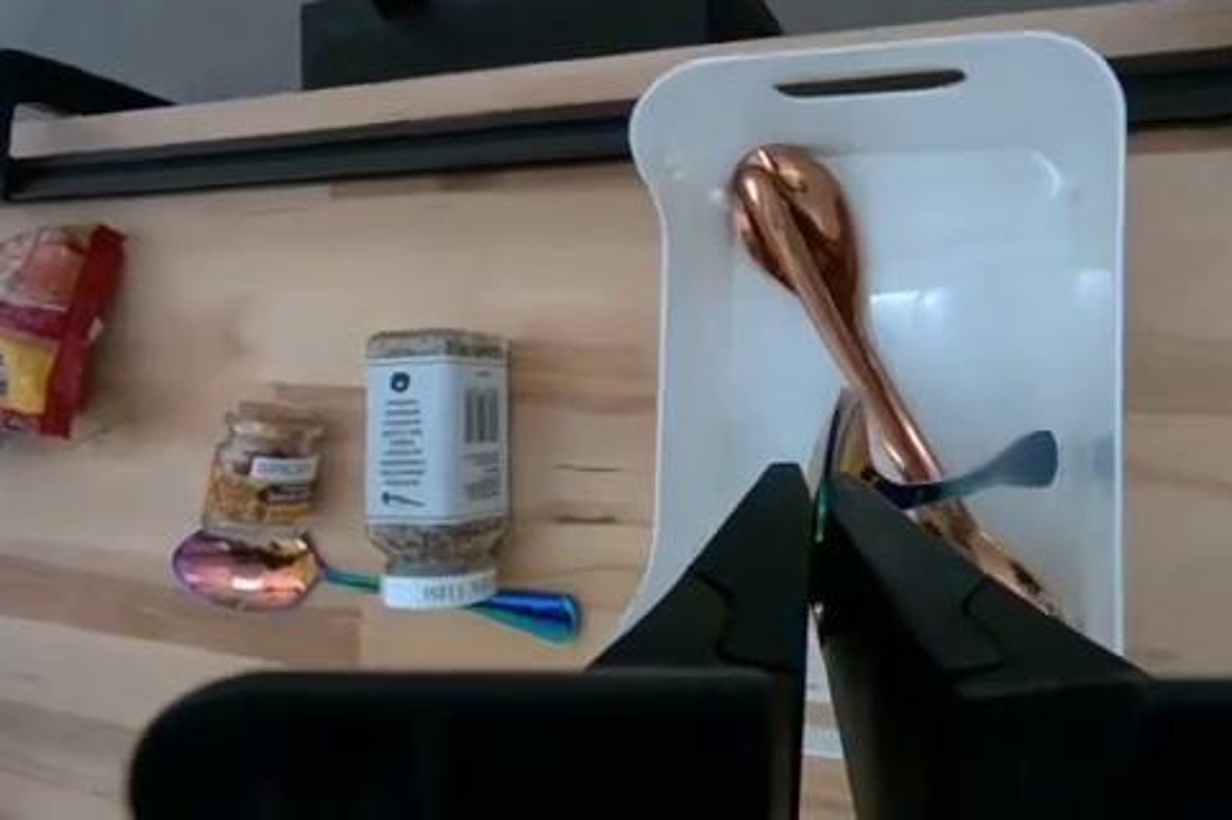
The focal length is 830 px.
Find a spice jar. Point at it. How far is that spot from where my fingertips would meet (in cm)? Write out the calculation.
Where the fingertips would meet: pixel (819, 506), depth: about 10.9 cm
Spice jar: pixel (439, 370), depth: about 31.9 cm
Ahead = object depth - fingertip depth = 31.9 - 10.9 = 21.0 cm
Right of the fingertips: about -12.5 cm
Down from the fingertips: about -1.6 cm
Distance = sqrt(ahead^2 + right^2 + down^2) = sqrt(21.0^2 + (-12.5)^2 + (-1.6)^2) = 24.5 cm
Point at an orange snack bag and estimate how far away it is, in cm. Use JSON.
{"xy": [11, 306], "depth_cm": 39.9}
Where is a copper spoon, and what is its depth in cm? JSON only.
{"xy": [792, 216], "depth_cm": 29.8}
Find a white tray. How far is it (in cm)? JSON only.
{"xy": [979, 162], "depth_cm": 29.3}
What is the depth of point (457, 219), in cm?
36.9
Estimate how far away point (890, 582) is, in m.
0.072
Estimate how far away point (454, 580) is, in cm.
32.0
